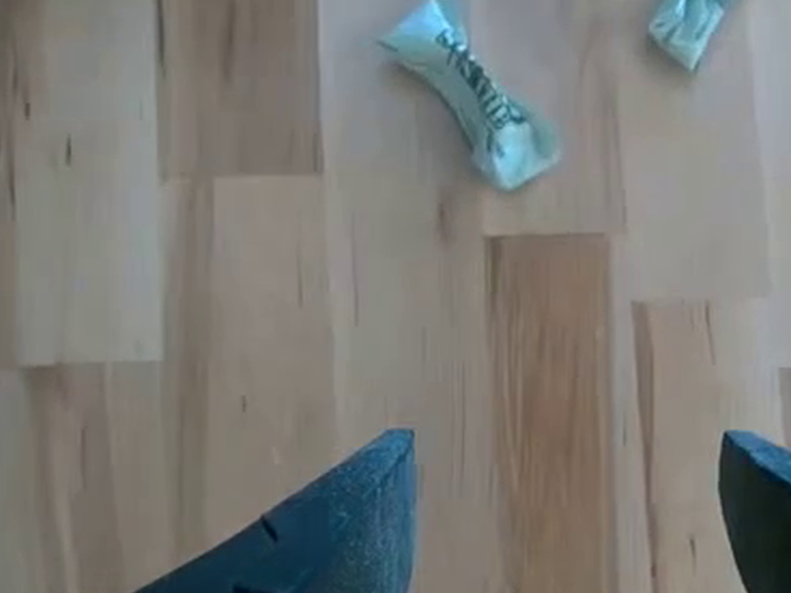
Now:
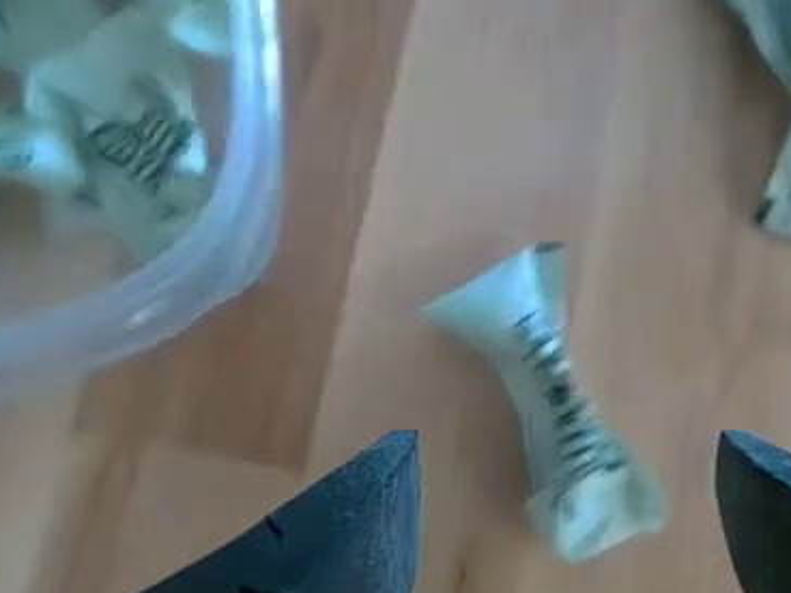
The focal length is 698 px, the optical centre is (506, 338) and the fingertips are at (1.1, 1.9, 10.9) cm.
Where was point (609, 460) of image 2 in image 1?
[516, 115]
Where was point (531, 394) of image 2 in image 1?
[457, 85]
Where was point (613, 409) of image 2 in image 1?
[512, 84]
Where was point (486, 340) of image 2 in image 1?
[420, 53]
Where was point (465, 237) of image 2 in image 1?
out of view
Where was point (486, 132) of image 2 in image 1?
out of view
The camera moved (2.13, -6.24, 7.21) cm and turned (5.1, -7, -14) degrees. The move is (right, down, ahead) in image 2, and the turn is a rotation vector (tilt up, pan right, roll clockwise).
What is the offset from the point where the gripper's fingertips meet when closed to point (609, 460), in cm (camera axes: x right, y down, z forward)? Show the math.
Match in image 1: (516, 115)
Lens distortion: small
Corrected for the turn = (516, 115) rotated by (-5.1, 7, 14) degrees = (646, 198)
Shift in y = 198 − 460 = -262 px
Pixels from centre = 198 − 338 = -140 px
Depth = (focal length × move down − pixels from centre × move ahead) ÷ shift = (698 × (-6.24) − (-140) × 7.21) ÷ (-262) = (-4355.52 − (-1009.4)) ÷ (-262) = -3346.12 ÷ (-262) = 12.8 cm
Right of the camera = (x − centre x) × depth ÷ focal length = (609 − 506) × 12.8 ÷ 698 = 1.9 cm
Down from the camera = (y − centre y) × depth ÷ focal length = (460 − 338) × 12.8 ÷ 698 = 2.2 cm
From the fingertips = (right, down, depth) − fingertips = (1.9, 2.2, 12.8) − (1.1, 1.9, 10.9) = (0.8, 0.3, 1.9) cm
Between the fingers? no
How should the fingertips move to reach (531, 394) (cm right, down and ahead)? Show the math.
Match in image 1: (457, 85)
Lens distortion: small
Corrected for the turn = (457, 85) rotated by (-5.1, 7, 14) degrees = (596, 158)
Shift in y = 158 − 394 = -236 px
Pixels from centre = 158 − 338 = -180 px
Depth = (focal length × move down − pixels from centre × move ahead) ÷ shift = (698 × (-6.24) − (-180) × 7.21) ÷ (-236) = (-4355.52 − (-1297.8)) ÷ (-236) = -3057.72 ÷ (-236) = 13.0 cm
Right of the camera = (x − centre x) × depth ÷ focal length = (531 − 506) × 13.0 ÷ 698 = 0.5 cm
Down from the camera = (y − centre y) × depth ÷ focal length = (394 − 338) × 13.0 ÷ 698 = 1.0 cm
From the fingertips = (right, down, depth) − fingertips = (0.5, 1.0, 13.0) − (1.1, 1.9, 10.9) = (-0.6, -0.9, 2.1) cm
Between the fingers? no
